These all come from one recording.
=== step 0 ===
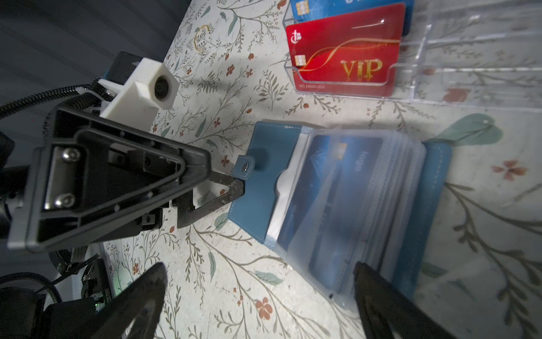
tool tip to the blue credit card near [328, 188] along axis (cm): 4.5
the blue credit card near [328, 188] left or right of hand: right
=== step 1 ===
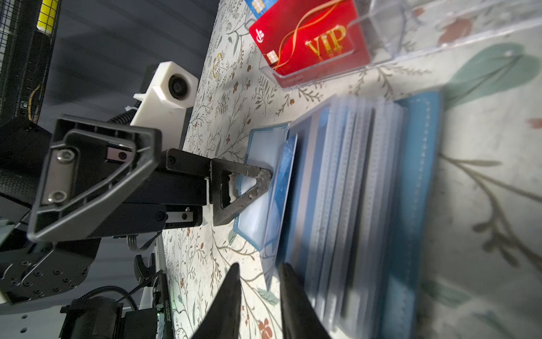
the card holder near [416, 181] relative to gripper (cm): right 6.3, up 4.8, forward 0.2
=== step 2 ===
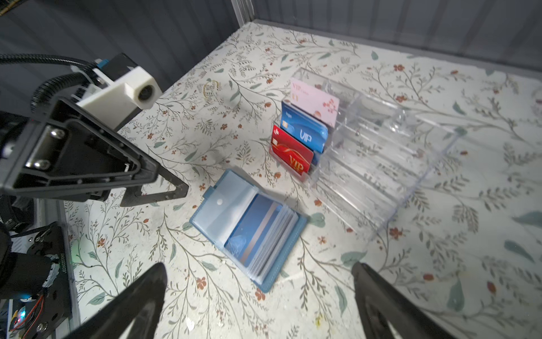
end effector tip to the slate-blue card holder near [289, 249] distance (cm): 16.9
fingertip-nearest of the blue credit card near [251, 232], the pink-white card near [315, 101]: blue credit card
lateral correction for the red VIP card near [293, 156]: right
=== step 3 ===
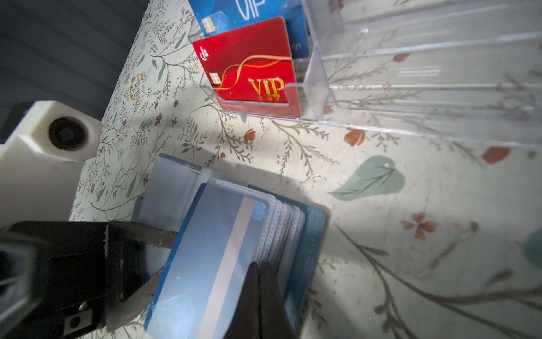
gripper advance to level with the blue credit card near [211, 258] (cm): 1.3
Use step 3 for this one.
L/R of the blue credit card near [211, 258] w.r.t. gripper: left
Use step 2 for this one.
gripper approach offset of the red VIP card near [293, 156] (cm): 20.8
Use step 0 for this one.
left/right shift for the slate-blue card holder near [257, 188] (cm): left 0.1
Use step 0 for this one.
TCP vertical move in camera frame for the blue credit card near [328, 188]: up
